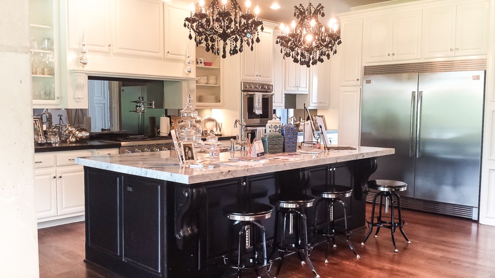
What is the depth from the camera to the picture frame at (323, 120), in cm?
449.2
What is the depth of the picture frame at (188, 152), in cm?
325.8
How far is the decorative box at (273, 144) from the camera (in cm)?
402.3
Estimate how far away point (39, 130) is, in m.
4.973
